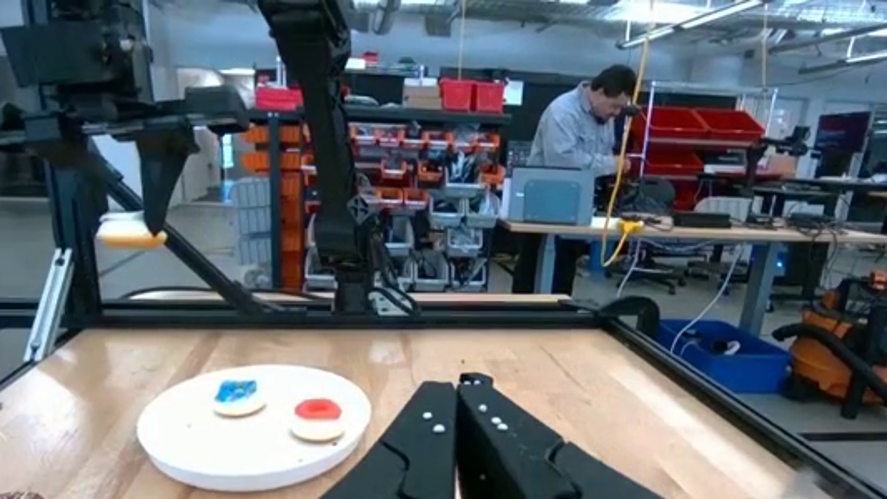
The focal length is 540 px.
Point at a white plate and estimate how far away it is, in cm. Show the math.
Location: (222, 454)
Opposite edges: (138, 429), (365, 429)
Apparent size = 365 − 138 = 227 px
True size ≈ 18.1 cm
Depth = focal length × true size / apparent size = 540 × 18.1 / 227 = 43.1 cm
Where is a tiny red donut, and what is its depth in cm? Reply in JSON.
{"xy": [315, 408], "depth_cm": 46.8}
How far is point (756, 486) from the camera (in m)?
0.415
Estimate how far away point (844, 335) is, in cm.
225.2
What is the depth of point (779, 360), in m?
2.367
